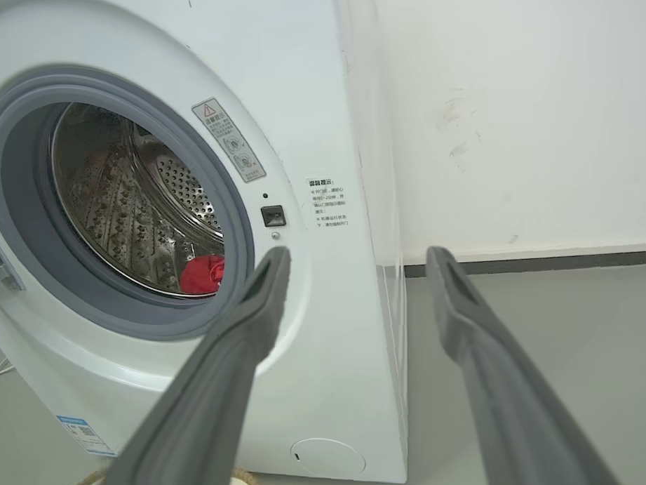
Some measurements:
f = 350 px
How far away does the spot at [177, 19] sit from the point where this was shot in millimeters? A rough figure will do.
273 millimeters

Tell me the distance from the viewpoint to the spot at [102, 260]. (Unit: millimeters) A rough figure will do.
571 millimeters

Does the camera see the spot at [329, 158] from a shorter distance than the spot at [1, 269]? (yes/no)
yes

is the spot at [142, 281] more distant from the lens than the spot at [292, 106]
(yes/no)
yes

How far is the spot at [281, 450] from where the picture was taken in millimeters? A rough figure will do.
546 millimeters

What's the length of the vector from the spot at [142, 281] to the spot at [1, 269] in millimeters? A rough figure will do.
175 millimeters

